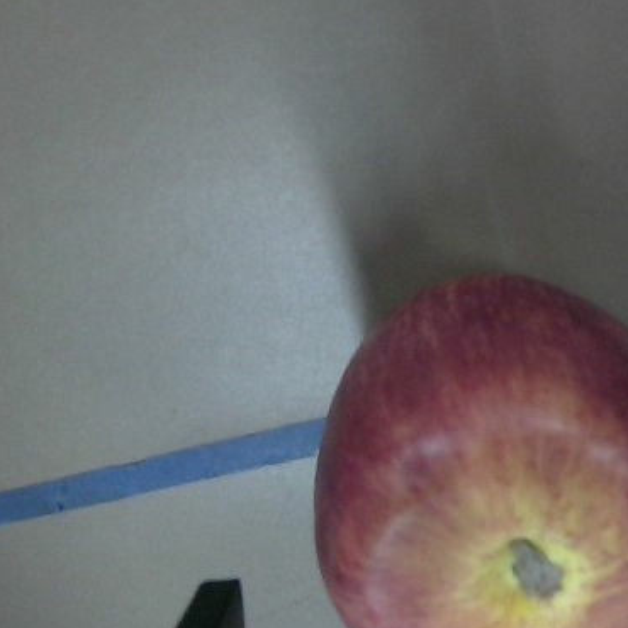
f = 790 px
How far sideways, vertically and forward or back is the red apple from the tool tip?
My fingers reach the red apple once I move 0.2cm right, 2.6cm up and 3.1cm back.
